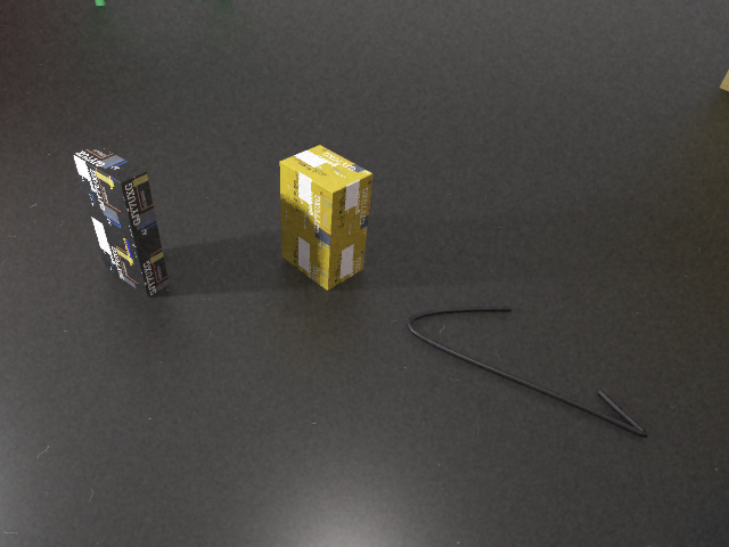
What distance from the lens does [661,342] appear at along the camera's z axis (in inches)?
27.45

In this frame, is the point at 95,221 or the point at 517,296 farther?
the point at 517,296

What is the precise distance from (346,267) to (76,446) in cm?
37.3

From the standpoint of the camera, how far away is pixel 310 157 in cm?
67.5

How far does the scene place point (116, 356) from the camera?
60.4 centimetres

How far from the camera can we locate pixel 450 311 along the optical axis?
0.700m

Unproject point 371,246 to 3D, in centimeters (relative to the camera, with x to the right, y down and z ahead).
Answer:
(1.0, -3.9, 79.6)

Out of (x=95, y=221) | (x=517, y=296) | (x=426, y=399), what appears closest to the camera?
(x=426, y=399)

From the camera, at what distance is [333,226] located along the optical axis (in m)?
0.652

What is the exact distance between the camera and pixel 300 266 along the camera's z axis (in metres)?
0.737

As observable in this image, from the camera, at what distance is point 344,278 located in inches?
28.80

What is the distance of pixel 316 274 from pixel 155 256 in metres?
0.203

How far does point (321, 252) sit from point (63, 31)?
1199mm

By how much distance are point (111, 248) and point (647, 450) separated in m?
0.649

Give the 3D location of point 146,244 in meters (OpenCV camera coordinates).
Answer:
(-0.260, -0.035, 0.637)

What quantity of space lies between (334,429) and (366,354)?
0.107 m

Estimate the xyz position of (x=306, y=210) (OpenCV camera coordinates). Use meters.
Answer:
(-0.071, -0.078, 0.669)

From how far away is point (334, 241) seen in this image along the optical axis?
26.34 inches

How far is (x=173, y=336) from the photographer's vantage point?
633 mm

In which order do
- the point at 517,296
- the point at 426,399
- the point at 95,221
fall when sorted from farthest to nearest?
the point at 517,296, the point at 95,221, the point at 426,399

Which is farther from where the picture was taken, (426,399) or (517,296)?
(517,296)

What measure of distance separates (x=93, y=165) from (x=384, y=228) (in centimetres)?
41.3
